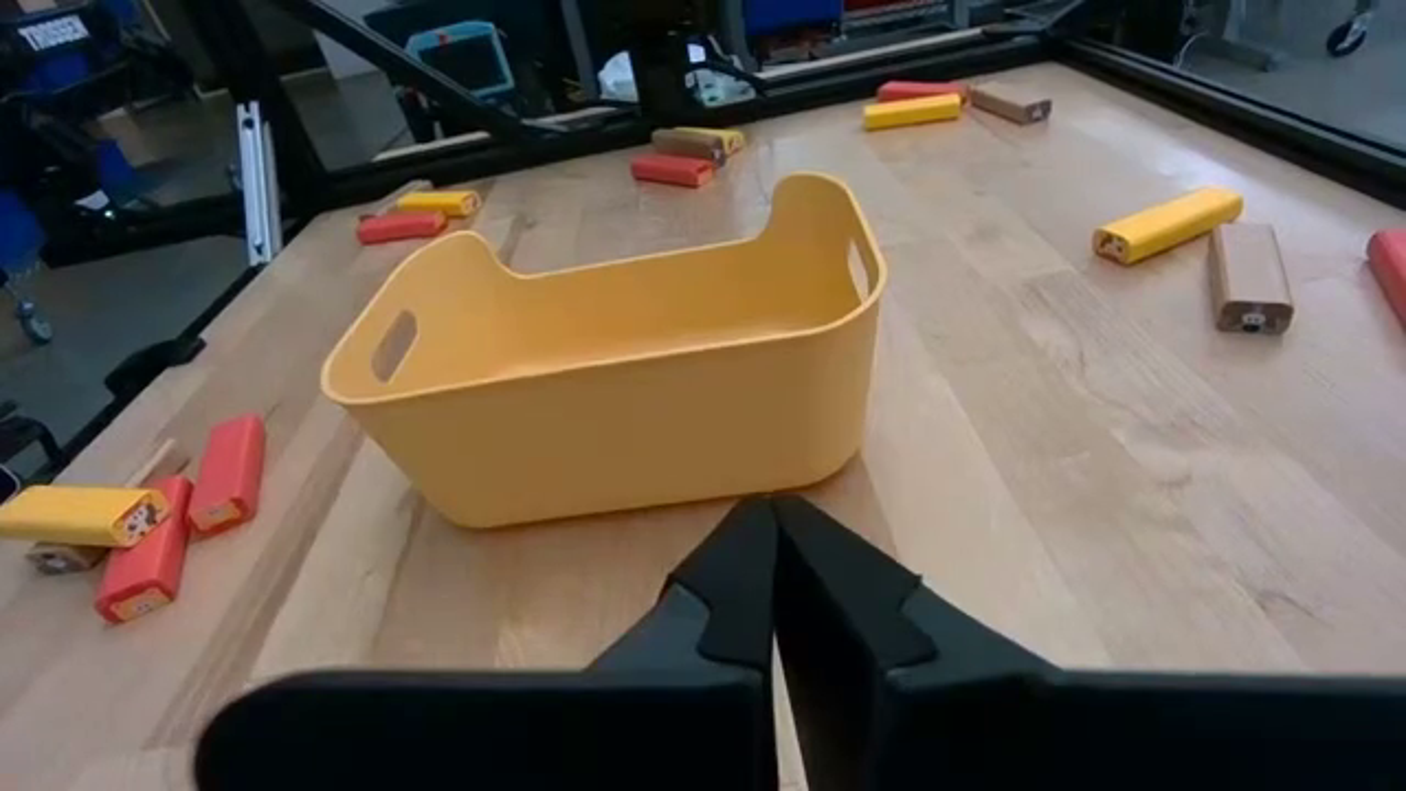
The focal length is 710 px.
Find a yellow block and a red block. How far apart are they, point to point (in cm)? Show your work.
Yellow block: pixel (1130, 240), depth ≈ 34.8 cm
Red block: pixel (231, 462), depth ≈ 33.4 cm
Gap in the image plane ≈ 44.8 cm
Depth gap = 34.8 − 33.4 = 1.4 cm
Straight-line distance = √(gap in the image plane² + depth gap²) = √(44.8² + 1.4²) = 44.8 cm
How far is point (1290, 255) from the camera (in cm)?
33.6
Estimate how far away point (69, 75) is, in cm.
72.5
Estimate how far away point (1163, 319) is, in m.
0.314
